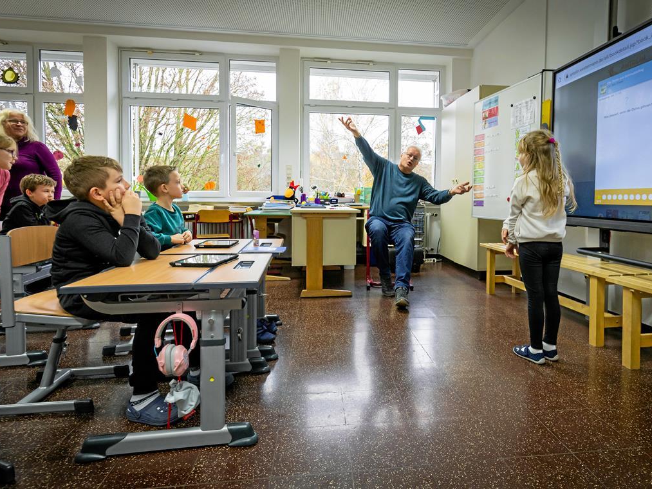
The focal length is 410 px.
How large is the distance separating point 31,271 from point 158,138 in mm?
3803

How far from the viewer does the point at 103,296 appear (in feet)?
4.19

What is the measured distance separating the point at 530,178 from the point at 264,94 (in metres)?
4.35

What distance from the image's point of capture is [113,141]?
5090 millimetres

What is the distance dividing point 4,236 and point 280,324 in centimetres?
155

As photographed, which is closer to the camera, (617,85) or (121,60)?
(617,85)

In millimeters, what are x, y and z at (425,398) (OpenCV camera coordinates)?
(404, 630, 1679)

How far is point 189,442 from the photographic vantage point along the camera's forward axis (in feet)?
4.26

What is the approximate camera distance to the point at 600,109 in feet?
7.75

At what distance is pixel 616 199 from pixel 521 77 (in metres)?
2.46

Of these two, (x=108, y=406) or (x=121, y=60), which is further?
(x=121, y=60)

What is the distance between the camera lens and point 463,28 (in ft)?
15.7

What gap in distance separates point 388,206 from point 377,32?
2.52 m

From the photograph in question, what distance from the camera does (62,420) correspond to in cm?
147

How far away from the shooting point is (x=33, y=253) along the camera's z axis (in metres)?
1.81

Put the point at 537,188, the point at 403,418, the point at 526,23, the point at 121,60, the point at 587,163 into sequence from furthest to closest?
the point at 121,60, the point at 526,23, the point at 587,163, the point at 537,188, the point at 403,418

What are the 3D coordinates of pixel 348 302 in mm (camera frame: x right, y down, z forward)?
(181, 469, 3333)

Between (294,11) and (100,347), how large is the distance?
388 centimetres

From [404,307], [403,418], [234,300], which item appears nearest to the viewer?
[234,300]

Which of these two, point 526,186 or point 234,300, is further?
point 526,186

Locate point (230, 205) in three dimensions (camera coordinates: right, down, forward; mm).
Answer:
(-1240, -506, 5273)

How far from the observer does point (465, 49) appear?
5384mm

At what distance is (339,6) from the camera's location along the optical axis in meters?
4.33
